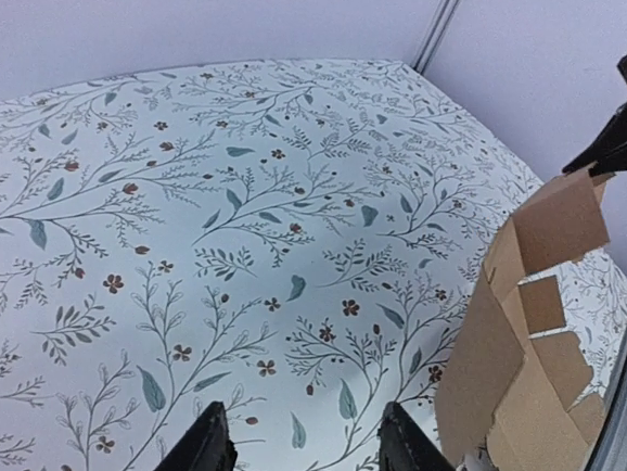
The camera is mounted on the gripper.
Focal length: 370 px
depth from camera for the sheet at (231, 204)
0.349m
What is the depth value of point (463, 153)?
0.572m
How far does the camera sit from point (460, 255)?
0.405m
Compare point (366, 55) with point (129, 187): which one is closer to the camera?
point (129, 187)
In the actual world, point (366, 55) is how far from the sheet at (231, 204)?
0.536m
Point (118, 240) is how far from the camera?
0.286m
How far from the camera would you say point (97, 366) is?
0.217m
For this image, determine the depth of point (213, 297).
0.283m
